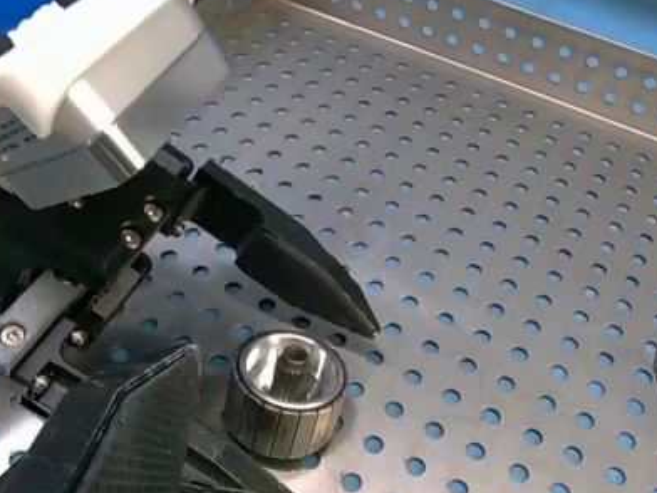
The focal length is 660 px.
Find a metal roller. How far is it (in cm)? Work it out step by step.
Pixel: (289, 378)
Edges: (273, 456), (298, 334)
Apparent size = √((298 - 273)² + (456 - 334)²) = 125 px
Physical size ≈ 3.8 cm
Distance from the camera = focal length · physical size / apparent size = 660 · 3.8 / 125 = 20.1 cm
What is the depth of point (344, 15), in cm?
37.7
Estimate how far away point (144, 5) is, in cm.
11.9
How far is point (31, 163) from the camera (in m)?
0.127
